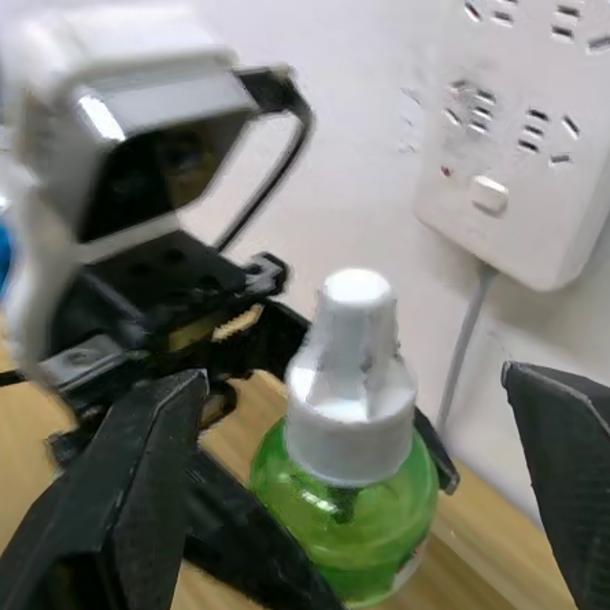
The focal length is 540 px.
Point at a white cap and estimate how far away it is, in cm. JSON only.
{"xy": [352, 389], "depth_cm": 10.0}
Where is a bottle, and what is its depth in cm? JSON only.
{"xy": [343, 472], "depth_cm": 10.9}
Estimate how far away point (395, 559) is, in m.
0.120
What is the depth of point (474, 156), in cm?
23.8
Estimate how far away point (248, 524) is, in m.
0.115
